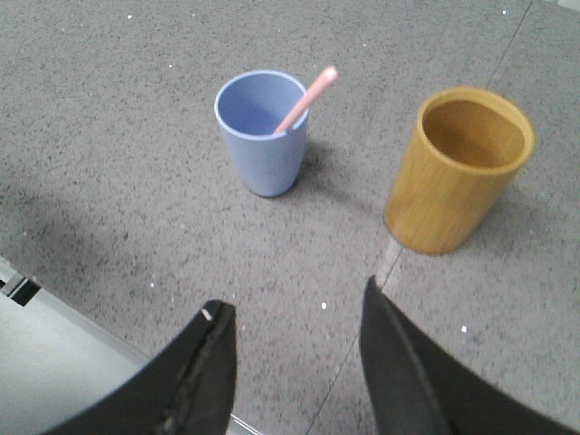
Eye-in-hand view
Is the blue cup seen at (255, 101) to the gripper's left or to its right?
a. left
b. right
a. left
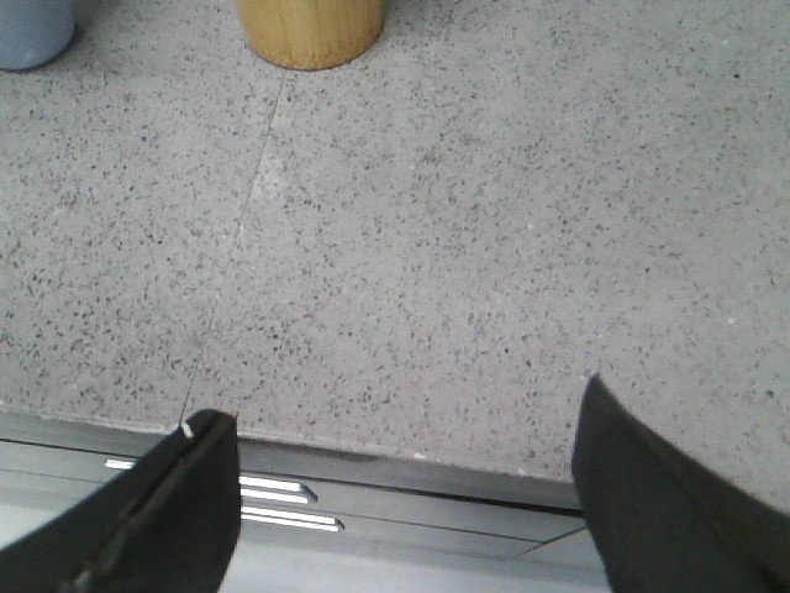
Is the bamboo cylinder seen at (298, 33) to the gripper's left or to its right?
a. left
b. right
a. left
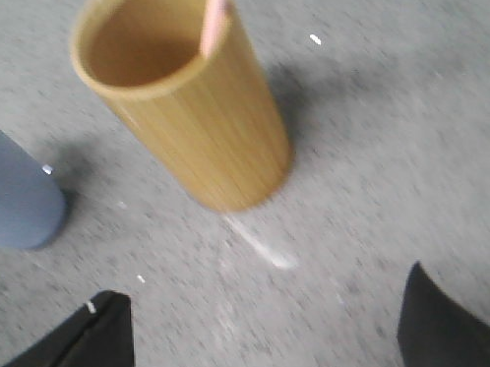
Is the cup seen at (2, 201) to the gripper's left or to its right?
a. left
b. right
a. left
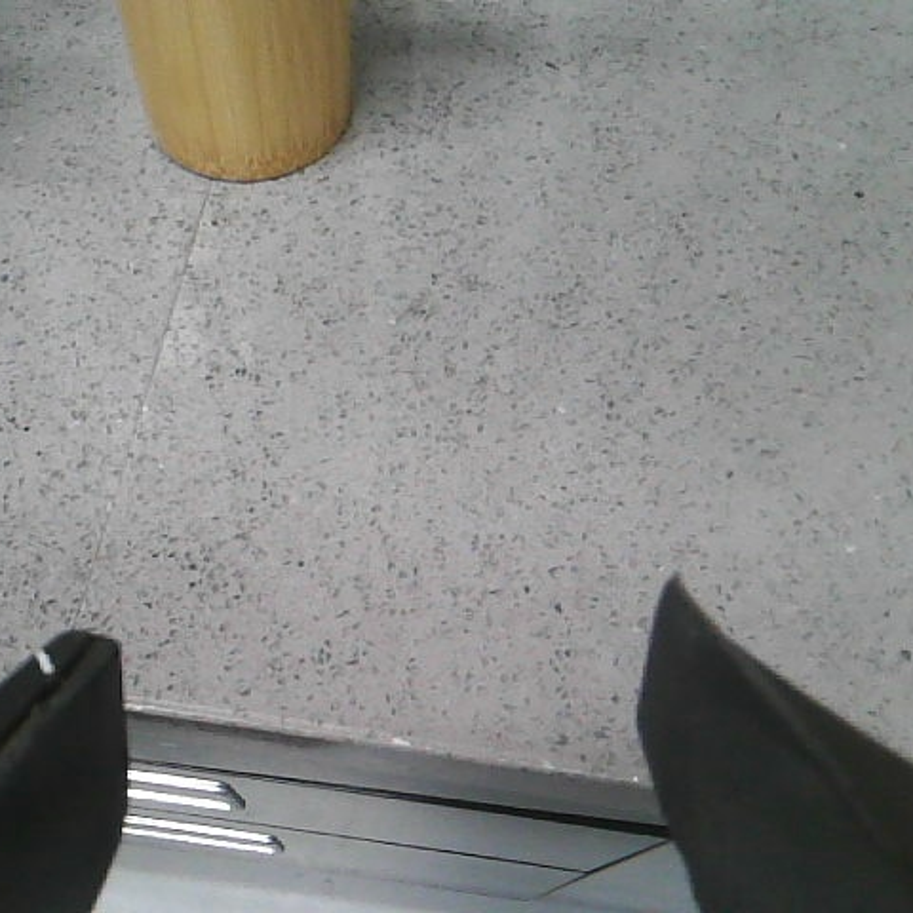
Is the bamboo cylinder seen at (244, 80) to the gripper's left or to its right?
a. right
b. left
b. left
